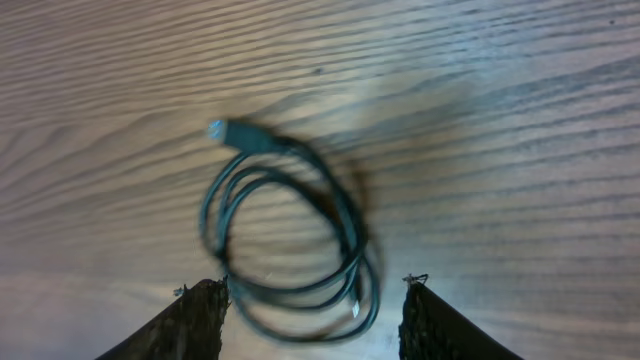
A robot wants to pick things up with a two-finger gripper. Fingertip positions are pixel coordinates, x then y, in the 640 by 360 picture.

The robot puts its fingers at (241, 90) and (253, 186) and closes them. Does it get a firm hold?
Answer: Yes

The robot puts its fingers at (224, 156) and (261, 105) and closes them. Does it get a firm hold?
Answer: Yes

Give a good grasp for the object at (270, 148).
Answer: [[254, 99], [263, 177]]

